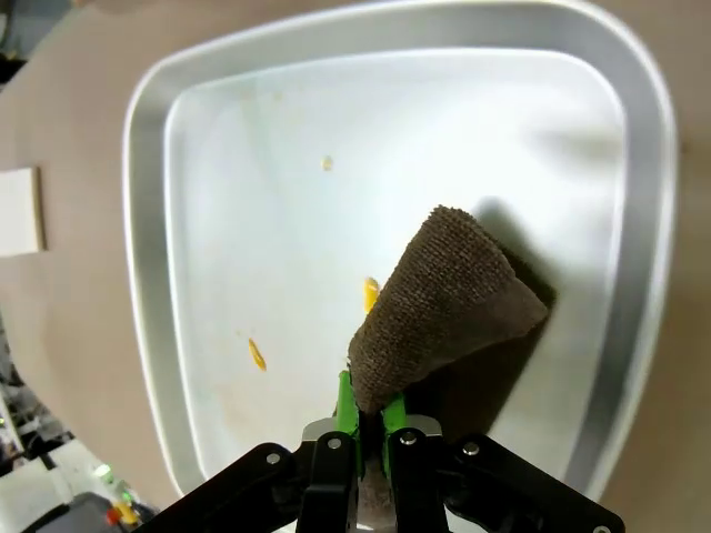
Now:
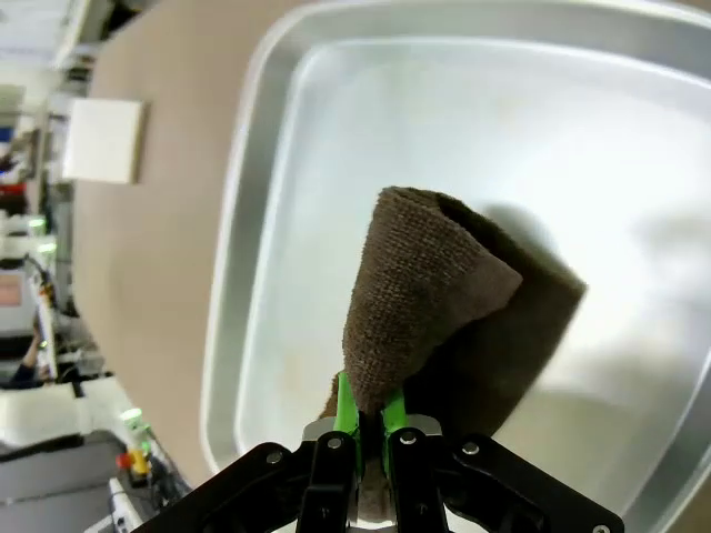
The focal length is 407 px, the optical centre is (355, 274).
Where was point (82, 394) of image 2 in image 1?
[53, 465]
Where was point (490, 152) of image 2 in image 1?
[356, 170]
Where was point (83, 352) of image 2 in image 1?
[40, 418]
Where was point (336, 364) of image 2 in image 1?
[268, 389]
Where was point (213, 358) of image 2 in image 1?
[159, 407]
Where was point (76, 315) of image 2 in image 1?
[21, 384]
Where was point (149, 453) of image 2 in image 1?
[133, 502]
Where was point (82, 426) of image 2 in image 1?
[64, 496]
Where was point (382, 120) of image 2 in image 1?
[252, 156]
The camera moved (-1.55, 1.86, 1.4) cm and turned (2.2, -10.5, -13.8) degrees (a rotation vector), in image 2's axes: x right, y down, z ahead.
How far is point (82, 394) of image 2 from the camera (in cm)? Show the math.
Match in image 1: (53, 465)
Lens distortion: too large to triangulate
Depth ≈ 67.9 cm
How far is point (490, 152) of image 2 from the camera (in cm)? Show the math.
Match in image 1: (356, 170)
Lens distortion: too large to triangulate
Depth ≈ 17.1 cm
